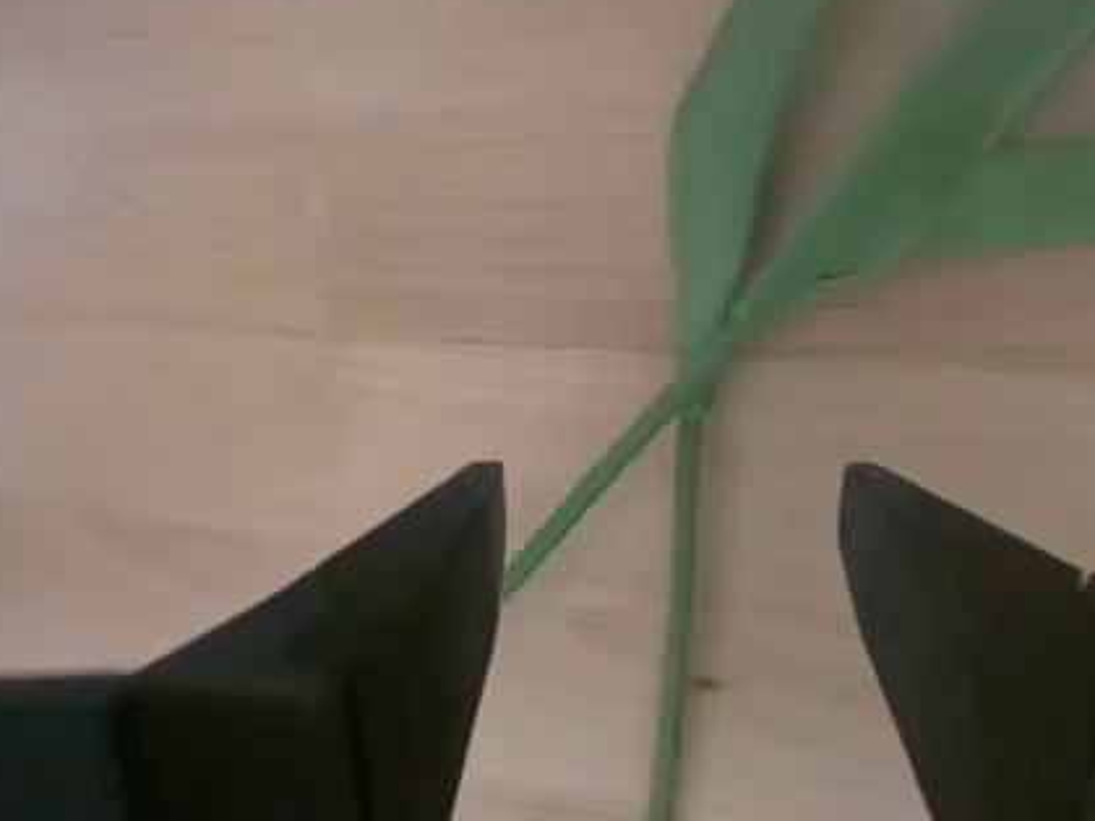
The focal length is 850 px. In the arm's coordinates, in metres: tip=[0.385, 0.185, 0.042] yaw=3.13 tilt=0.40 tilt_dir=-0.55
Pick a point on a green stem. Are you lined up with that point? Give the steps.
Green stem: at (692, 426)
Where the gripper would land: (756, 411)
Gap right in the picture ~ -0.012 m
Gap up in the picture ~ -0.003 m
Picture right, in the arm's axes = (cos(yaw), sin(yaw)) = (cos(3.13), sin(3.13)) = (-1.000, 0.012)
Picture up, in the arm's axes = (-sin(yaw), cos(yaw)) = (-0.012, -1.000)
Move = gap right * picture right + gap up * picture up = -0.012 * (-1.000, 0.012) + (-0.003) * (-0.012, -1.000) = (0.012, 0.003) m
New position = tip + move = (0.385, 0.185) + (0.012, 0.003) = (0.397, 0.188) m
Length of the move = sqrt(0.012**2 + 0.003**2) = 0.012 m
Lined up (within 0.02 m)? 0.012 < 0.02, so yes
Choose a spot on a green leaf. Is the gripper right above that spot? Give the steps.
Green leaf: at (739, 102)
Where the gripper would land: (756, 411)
Gap right in the picture ~ -0.005 m
Gap up in the picture ~ 0.055 m
Picture right, in the arm's axes = (cos(yaw), sin(yaw)) = (cos(3.13), sin(3.13)) = (-1.000, 0.012)
Picture up, in the arm's axes = (-sin(yaw), cos(yaw)) = (-0.012, -1.000)
Move = gap right * picture right + gap up * picture up = -0.005 * (-1.000, 0.012) + 0.055 * (-0.012, -1.000) = (0.004, -0.055) m
New position = tip + move = (0.385, 0.185) + (0.004, -0.055) = (0.389, 0.130) m
Length of the move = sqrt(0.004**2 + (-0.055)**2) = 0.055 m
Lined up (within 0.02 m)? 0.055 >= 0.02, so no
